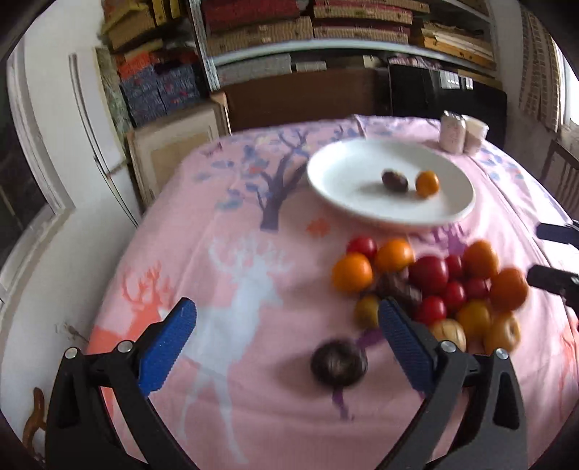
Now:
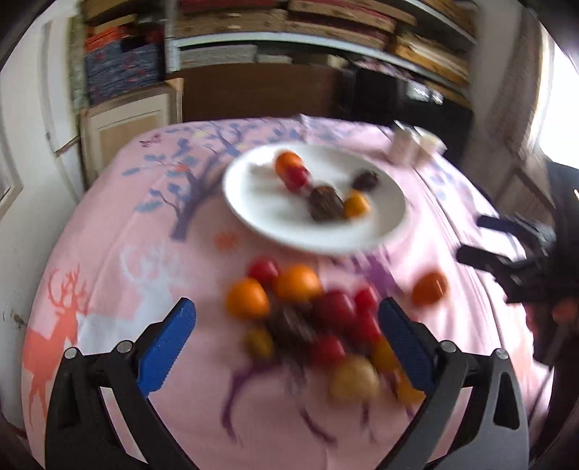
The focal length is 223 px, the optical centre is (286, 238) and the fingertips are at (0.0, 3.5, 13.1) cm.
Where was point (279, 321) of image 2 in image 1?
[390, 285]
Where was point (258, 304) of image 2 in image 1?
[366, 274]
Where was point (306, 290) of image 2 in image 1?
[404, 259]
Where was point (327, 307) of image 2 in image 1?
[425, 272]
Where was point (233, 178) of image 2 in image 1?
[314, 171]
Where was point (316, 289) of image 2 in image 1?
[410, 259]
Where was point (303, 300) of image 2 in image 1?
[403, 268]
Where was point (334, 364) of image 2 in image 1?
[435, 322]
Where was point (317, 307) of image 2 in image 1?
[415, 273]
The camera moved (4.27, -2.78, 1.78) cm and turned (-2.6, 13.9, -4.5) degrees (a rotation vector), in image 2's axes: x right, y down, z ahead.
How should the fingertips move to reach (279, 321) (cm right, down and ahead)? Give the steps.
Match in image 1: (390, 285)
Lens distortion: too large to triangulate
Depth ≈ 15.9 cm
Right of the camera ≈ -0.5 cm
Down from the camera ≈ 6.2 cm
Offset = (right, down, depth) − fingertips = (-0.5, 6.2, 15.9) − (0.0, 3.5, 13.1) = (-0.5, 2.7, 2.8) cm
Would the fingertips close on that exact spot? no
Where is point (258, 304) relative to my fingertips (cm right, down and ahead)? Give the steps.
Match in image 1: (366, 274)
Lens distortion: too large to triangulate
Depth ≈ 17.5 cm
Right of the camera ≈ -2.3 cm
Down from the camera ≈ 5.4 cm
Offset = (right, down, depth) − fingertips = (-2.3, 5.4, 17.5) − (0.0, 3.5, 13.1) = (-2.3, 1.9, 4.4) cm
Would the fingertips close on that exact spot? no
